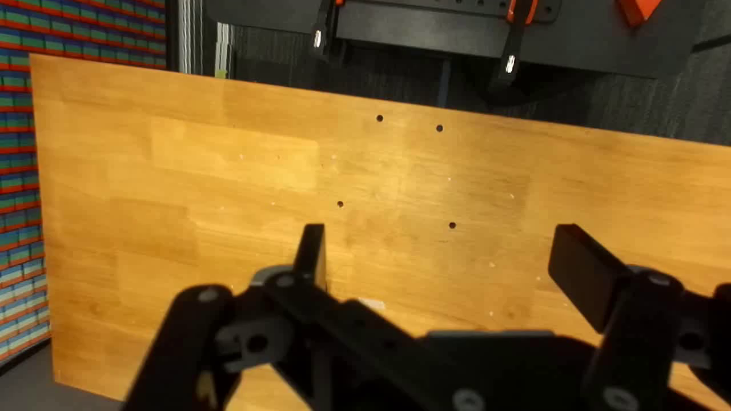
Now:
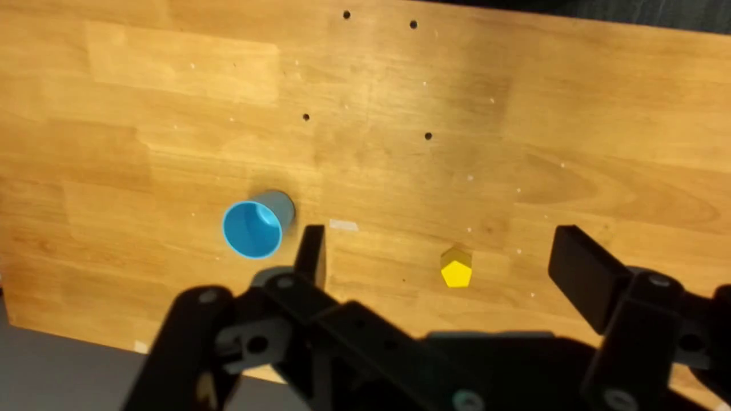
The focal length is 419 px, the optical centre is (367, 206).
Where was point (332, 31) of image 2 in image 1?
[366, 131]
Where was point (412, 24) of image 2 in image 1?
[438, 128]
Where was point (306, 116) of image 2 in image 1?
[340, 203]
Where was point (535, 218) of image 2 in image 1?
[555, 305]
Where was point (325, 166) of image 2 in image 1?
[356, 249]
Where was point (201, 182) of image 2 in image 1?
[242, 258]
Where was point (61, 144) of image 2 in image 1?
[120, 219]
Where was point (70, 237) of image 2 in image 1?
[118, 302]
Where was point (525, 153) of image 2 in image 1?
[544, 244]
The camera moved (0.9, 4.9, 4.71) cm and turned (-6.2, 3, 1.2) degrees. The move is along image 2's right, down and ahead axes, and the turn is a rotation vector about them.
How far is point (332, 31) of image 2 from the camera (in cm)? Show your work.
In image 1: (366, 131)
Lens distortion: small
With the camera's turn undone = (366, 131) rotated by (6.2, -3, -1.2) degrees = (342, 83)
Disparity in y = 83 - 31 = 52 px
Pixels from centre = 83 - 206 = -123 px
Depth = (focal length * move down - pixels from centre * move ahead) / disparity = (419 * 4.9 - (-123) * 4.71) / 52 = (2053.1 - (-579.33)) / 52 = 2632.43 / 52 = 50.6 cm
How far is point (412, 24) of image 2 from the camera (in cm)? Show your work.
In image 1: (438, 128)
Lens distortion: small
With the camera's turn undone = (438, 128) rotated by (6.2, -3, -1.2) degrees = (415, 79)
Disparity in y = 79 - 24 = 55 px
Pixels from centre = 79 - 206 = -127 px
Depth = (focal length * move down - pixels from centre * move ahead) / disparity = (419 * 4.9 - (-127) * 4.71) / 55 = (2053.1 - (-598.17)) / 55 = 2651.27 / 55 = 48.2 cm
